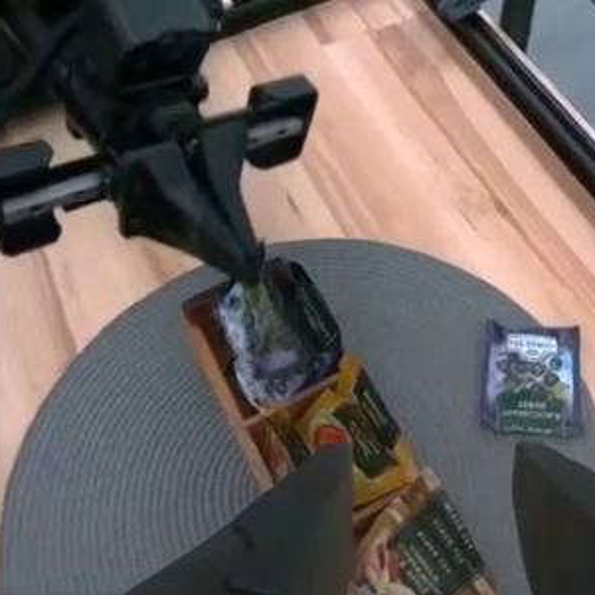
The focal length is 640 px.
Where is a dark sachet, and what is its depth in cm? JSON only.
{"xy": [530, 384], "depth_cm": 40.9}
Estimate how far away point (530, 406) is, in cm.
40.4
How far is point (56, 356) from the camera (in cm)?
44.2
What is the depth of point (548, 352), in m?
0.415
